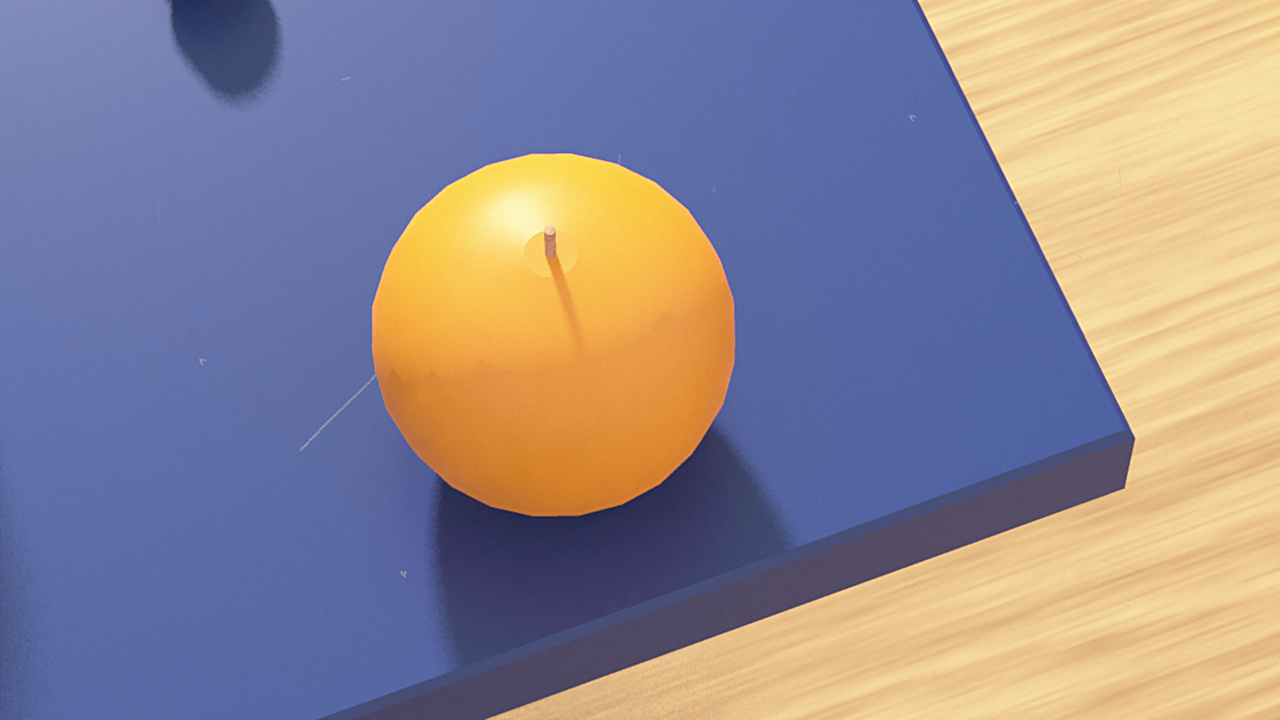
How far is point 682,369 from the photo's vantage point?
3.118 ft

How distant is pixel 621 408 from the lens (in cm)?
94.4

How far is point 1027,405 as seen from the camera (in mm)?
1010

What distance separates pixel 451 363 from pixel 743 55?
0.14 m

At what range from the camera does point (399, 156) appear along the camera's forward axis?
104.0 cm

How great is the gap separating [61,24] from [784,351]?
0.623 ft

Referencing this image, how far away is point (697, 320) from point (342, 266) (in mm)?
110

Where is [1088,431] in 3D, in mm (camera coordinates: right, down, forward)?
(101, 16, 1007)

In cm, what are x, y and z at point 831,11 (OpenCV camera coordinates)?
(4.5, -8.2, 105.8)

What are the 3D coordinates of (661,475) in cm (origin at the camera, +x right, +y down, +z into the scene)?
(0.5, 2.5, 96.7)

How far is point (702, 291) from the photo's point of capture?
37.64 inches

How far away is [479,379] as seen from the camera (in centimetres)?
94.3

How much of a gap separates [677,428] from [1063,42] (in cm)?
108.8

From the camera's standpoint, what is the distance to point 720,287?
0.96 meters

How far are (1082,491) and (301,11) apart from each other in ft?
0.71

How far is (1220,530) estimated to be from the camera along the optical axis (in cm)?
190.5

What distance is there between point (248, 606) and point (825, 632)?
35.95 inches

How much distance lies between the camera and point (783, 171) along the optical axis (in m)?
1.04
